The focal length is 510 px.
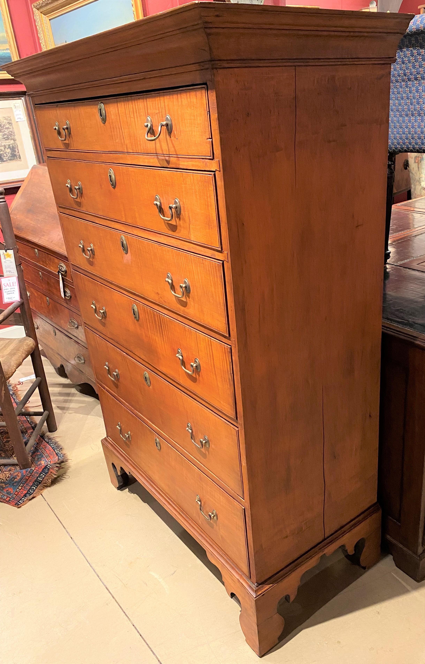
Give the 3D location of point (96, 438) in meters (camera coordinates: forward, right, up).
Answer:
(2.65, -0.61, -0.55)

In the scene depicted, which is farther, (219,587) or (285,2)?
(285,2)

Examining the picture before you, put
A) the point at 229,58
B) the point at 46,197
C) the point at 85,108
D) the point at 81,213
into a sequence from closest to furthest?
the point at 229,58 → the point at 85,108 → the point at 81,213 → the point at 46,197

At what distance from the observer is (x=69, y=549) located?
1.96 m

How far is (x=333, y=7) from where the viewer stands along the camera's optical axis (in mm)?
3279

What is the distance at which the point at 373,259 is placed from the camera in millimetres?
1355

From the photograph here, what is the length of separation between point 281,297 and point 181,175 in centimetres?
35

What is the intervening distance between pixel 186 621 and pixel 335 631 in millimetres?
468

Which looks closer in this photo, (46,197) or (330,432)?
(330,432)

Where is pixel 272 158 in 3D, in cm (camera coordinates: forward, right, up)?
(106, 13, 36)

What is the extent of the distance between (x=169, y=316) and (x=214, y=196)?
44cm

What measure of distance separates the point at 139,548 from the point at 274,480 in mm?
853

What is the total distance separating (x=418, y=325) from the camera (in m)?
1.50

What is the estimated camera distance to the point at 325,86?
3.60 ft

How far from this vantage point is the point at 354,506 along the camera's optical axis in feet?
5.35

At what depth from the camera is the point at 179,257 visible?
48.3 inches

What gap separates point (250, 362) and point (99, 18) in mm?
2696

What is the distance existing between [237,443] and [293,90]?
2.68ft

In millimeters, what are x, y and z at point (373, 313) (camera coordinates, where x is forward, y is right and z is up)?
(1419, 449, 52)

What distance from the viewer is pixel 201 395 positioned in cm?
136

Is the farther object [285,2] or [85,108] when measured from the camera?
[285,2]

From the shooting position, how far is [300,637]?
154 cm

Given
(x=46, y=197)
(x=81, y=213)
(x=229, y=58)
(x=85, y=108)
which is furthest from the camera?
(x=46, y=197)
